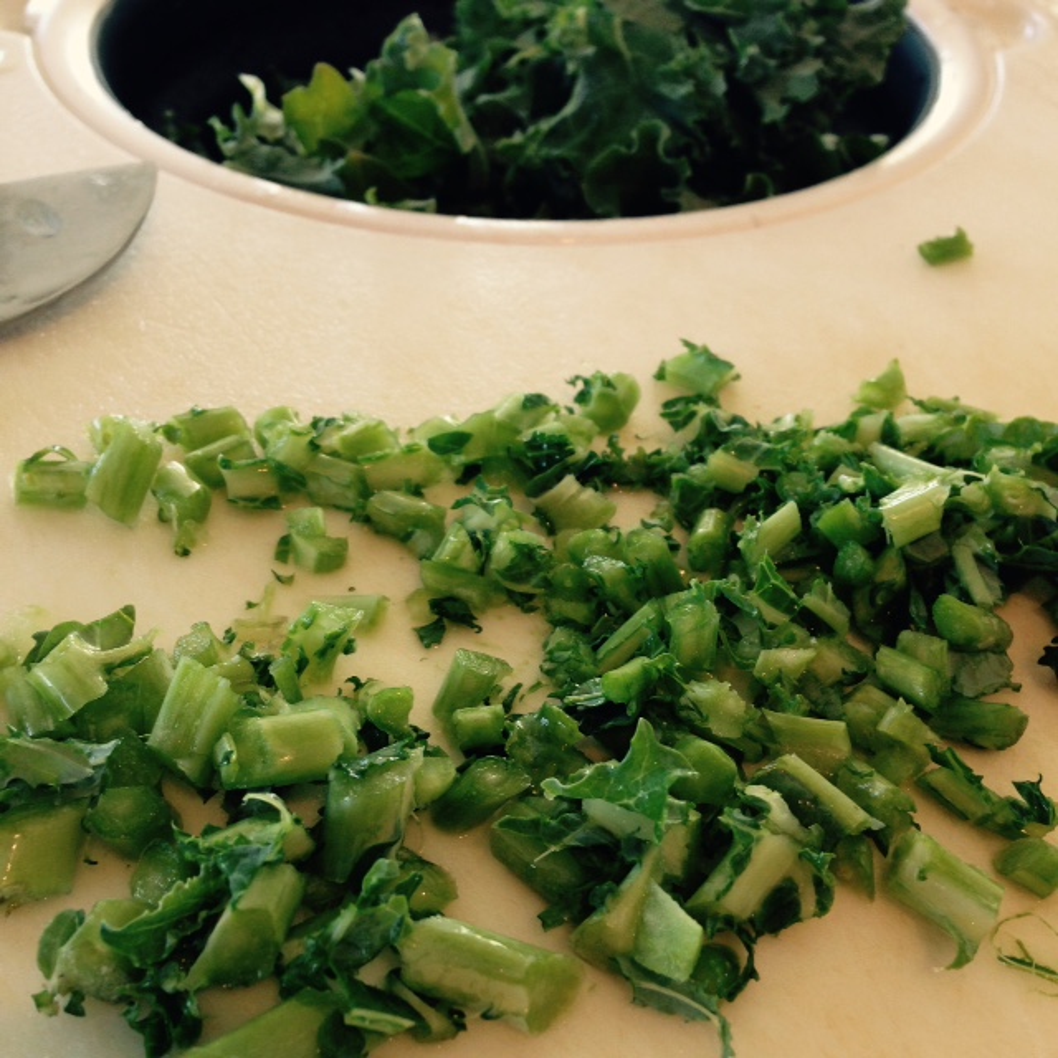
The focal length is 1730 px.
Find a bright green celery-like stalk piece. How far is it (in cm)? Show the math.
Location: (488, 972)
Endpoints: (397, 944), (574, 997)
Size in the image = sqrt((574 - 397)^2 + (997 - 944)^2) = 185 px
Physical size: about 2.1 cm
Distance from the camera = focal length * physical size / size in the image = 1730 * 2.1 / 185 = 19.6 cm
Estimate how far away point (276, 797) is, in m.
0.20
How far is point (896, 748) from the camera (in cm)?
22.4
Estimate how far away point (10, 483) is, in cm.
25.5
